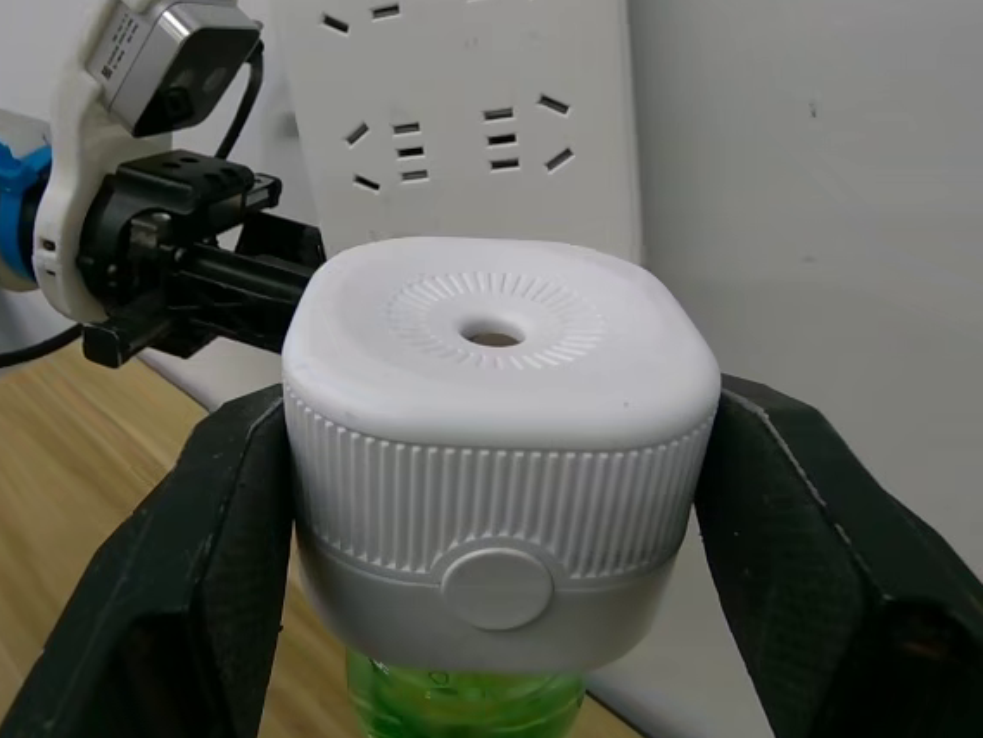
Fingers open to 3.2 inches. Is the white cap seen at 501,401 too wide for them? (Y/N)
N
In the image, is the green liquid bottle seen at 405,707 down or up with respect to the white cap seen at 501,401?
down
